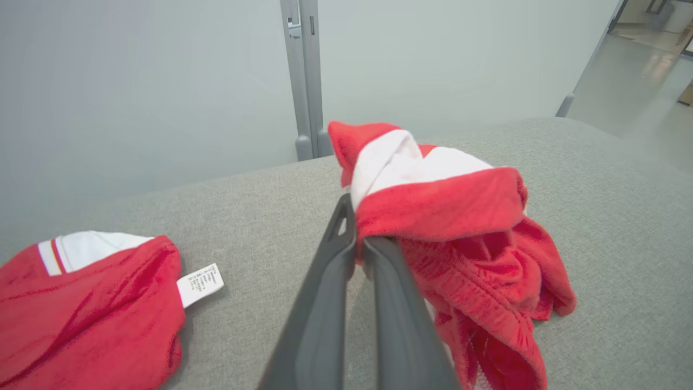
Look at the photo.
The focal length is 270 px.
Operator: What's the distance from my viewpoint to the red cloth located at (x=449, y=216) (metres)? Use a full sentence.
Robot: The red cloth located at (x=449, y=216) appears at a camera distance of 0.087 meters.
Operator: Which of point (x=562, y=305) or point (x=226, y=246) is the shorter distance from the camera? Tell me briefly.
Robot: Depth-wise, of point (x=562, y=305) and point (x=226, y=246), the nearer is point (x=562, y=305).
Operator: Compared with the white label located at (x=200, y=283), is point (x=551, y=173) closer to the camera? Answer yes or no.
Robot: No
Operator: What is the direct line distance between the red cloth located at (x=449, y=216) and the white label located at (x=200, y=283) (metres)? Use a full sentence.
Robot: The segment joining the red cloth located at (x=449, y=216) and the white label located at (x=200, y=283) has a length of 0.204 meters.
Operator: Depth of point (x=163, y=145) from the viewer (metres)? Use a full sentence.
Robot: From the viewpoint of this photo, point (x=163, y=145) is 0.572 meters away.
